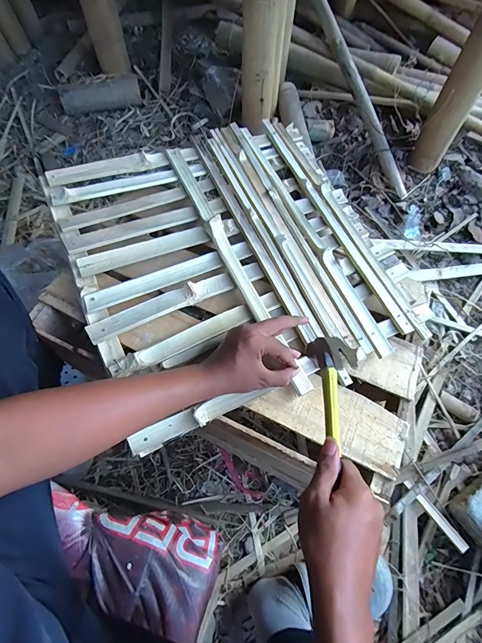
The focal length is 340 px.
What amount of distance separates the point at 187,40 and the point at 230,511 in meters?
1.624

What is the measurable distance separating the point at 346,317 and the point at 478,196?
0.894m

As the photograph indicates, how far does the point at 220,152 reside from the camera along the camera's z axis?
2.124 ft

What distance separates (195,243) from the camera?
573 mm

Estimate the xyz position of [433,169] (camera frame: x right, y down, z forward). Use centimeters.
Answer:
(63.5, -50.1, 111.2)

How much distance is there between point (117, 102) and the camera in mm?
1128

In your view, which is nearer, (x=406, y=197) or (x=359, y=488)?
(x=359, y=488)

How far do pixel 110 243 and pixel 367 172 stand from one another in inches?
35.60

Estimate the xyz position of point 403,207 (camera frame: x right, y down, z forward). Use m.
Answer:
(0.504, -0.353, 1.049)

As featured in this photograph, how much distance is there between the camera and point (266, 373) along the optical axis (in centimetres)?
45.7

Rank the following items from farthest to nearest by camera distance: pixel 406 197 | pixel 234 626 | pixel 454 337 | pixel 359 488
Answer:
pixel 406 197
pixel 454 337
pixel 234 626
pixel 359 488

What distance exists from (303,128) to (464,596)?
1.252m

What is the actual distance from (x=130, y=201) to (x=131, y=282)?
0.531 ft

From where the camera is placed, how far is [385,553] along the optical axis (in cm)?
70.4

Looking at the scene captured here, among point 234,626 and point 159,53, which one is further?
point 159,53

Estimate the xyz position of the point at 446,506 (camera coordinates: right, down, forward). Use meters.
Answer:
(0.447, 0.403, 0.735)

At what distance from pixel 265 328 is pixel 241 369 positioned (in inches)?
2.63

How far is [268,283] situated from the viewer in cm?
56.3

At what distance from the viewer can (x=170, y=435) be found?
0.458 m

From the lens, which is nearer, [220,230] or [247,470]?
[220,230]

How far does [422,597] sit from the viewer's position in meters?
0.701

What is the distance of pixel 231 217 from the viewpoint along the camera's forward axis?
60.7 cm

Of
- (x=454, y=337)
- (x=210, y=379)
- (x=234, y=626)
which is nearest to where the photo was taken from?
(x=210, y=379)
